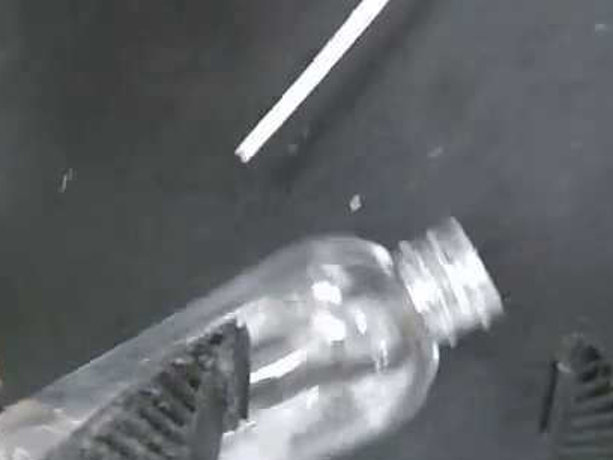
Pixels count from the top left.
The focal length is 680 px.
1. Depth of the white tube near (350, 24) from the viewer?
5.5 in
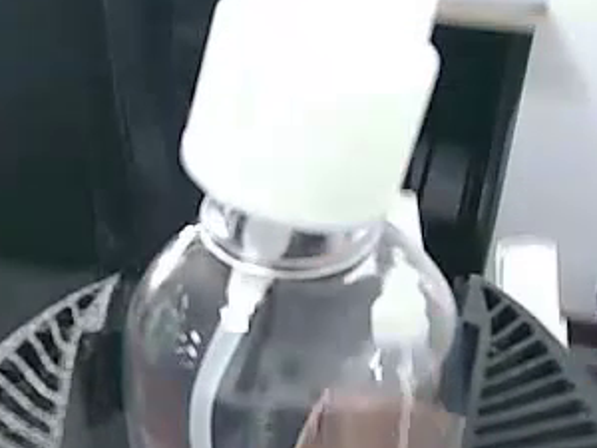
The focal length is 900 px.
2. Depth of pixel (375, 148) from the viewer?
3.9 in
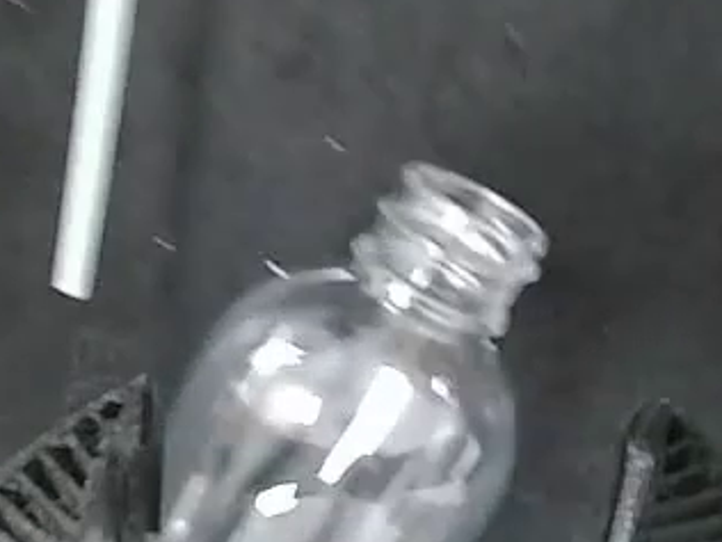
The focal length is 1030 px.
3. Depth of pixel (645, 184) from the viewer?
5.5 in
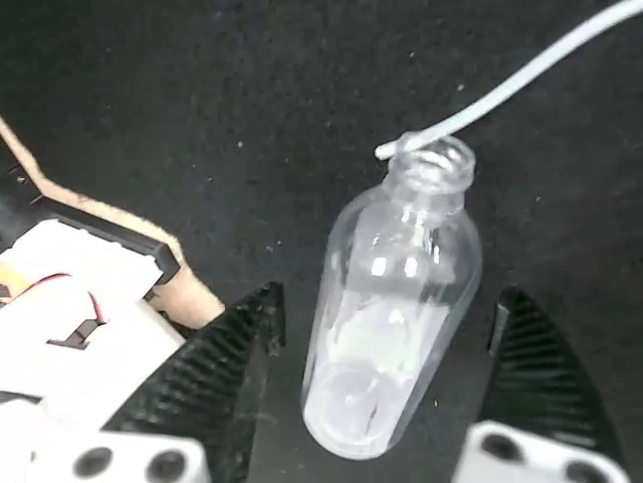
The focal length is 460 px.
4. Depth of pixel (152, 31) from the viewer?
5.1 in
